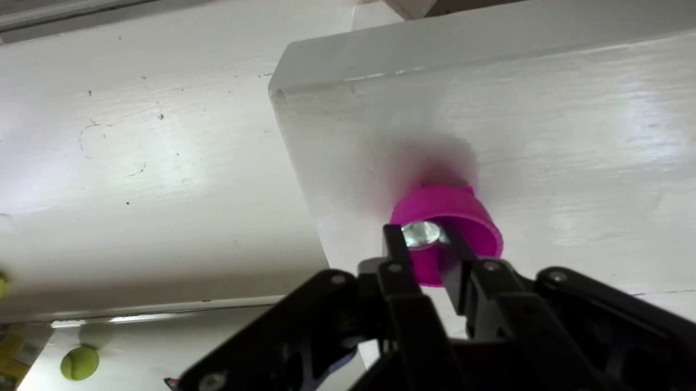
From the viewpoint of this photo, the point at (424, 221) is 19.7cm away.
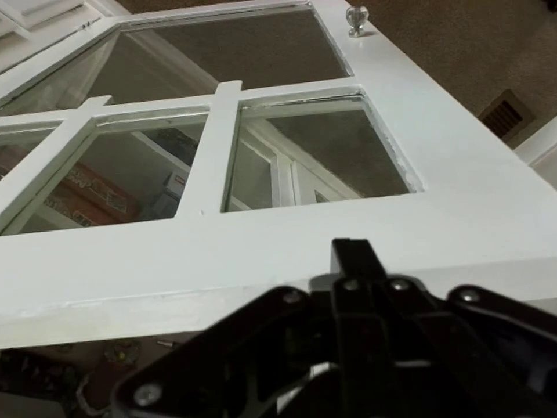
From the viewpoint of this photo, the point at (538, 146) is 118.9cm away.
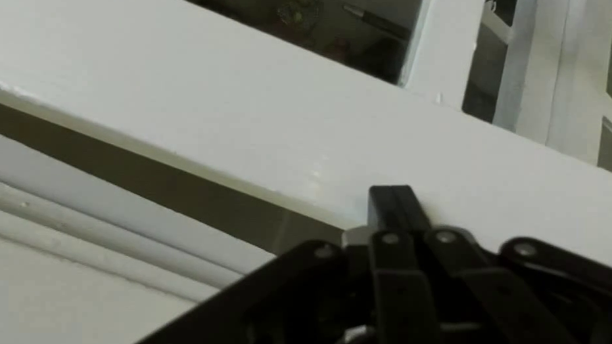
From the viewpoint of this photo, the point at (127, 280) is 21.6cm away.
